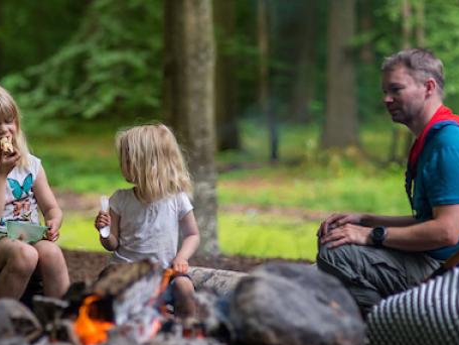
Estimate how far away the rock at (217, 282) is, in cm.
566.0
